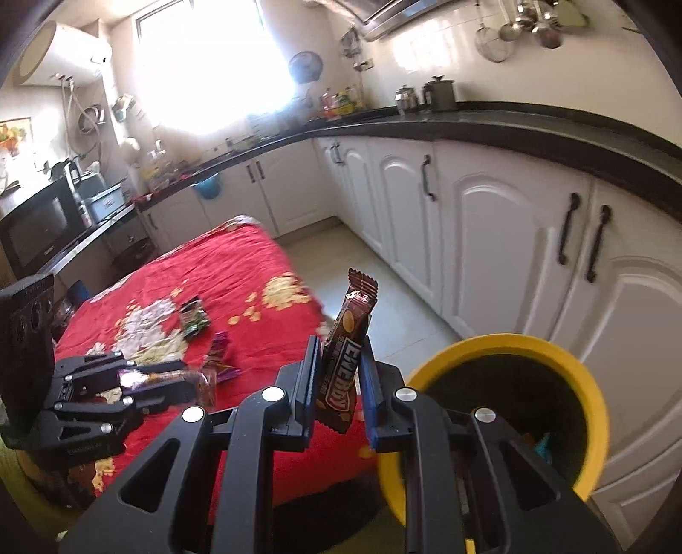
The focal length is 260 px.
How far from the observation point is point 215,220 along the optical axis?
5.163 ft

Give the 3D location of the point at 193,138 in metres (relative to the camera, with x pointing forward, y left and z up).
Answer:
(1.691, 1.208, 1.178)

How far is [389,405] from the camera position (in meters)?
0.078

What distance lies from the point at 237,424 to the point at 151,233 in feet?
6.288

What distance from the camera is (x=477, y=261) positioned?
0.565 meters

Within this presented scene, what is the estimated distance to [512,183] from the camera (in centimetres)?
36.7

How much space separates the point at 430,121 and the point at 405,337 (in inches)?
29.73

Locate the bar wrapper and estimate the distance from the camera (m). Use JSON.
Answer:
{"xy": [345, 363], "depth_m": 0.108}

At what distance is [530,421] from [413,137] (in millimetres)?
667

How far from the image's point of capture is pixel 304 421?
7.1 cm

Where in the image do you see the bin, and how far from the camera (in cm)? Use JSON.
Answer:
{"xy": [503, 340], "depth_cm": 28.1}

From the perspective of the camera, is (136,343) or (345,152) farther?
(345,152)

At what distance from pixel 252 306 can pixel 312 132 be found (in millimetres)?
1428

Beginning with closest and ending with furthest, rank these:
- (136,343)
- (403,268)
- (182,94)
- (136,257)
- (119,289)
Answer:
(136,343), (119,289), (403,268), (136,257), (182,94)

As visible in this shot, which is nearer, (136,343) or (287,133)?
(136,343)

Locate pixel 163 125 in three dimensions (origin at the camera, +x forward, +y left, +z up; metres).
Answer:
(1.526, 1.468, 1.291)

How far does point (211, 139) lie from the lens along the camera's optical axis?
175.1cm

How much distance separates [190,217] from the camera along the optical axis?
150.4 centimetres

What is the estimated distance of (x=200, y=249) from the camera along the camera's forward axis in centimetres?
64.0
